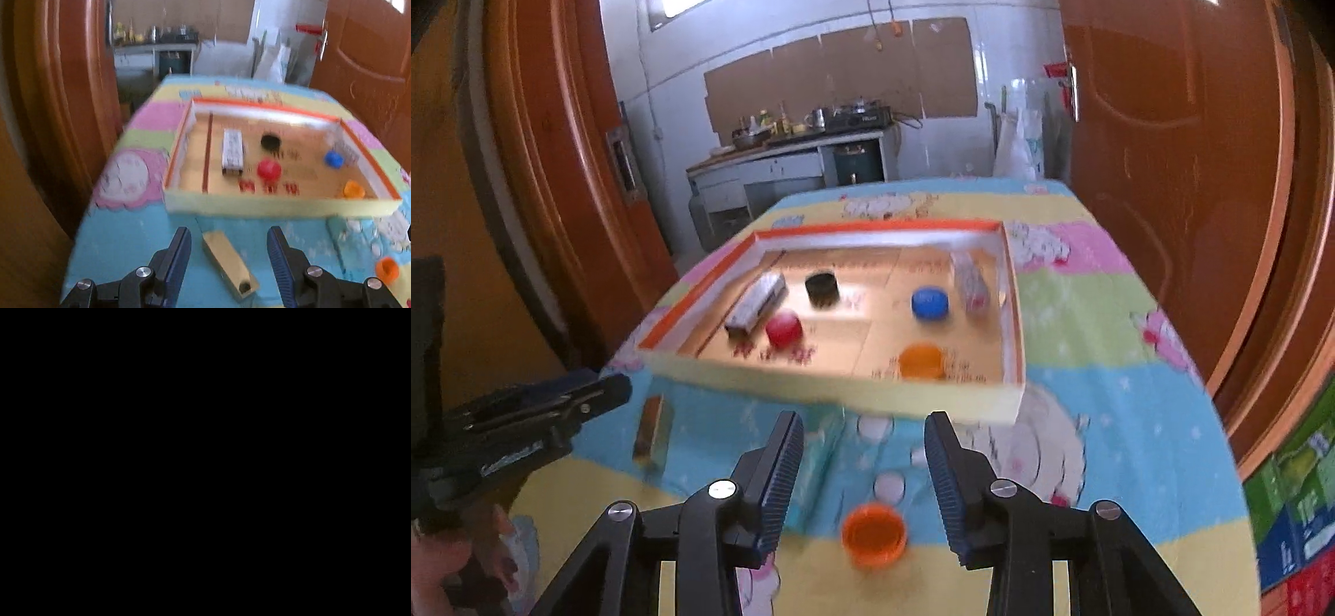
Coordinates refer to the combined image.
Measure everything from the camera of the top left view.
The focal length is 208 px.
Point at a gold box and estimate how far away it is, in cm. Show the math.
Pixel: (231, 267)
Endpoints: (218, 269), (240, 255)
Span in pixels = sqrt((240 - 218)^2 + (269 - 255)^2) = 26 px
Physical span ≈ 2.0 cm
Distance = focal length * physical span / span in pixels = 208 * 2.0 / 26 = 16.0 cm
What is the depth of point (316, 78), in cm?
103.2
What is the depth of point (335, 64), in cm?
85.0
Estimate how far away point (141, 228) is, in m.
0.177
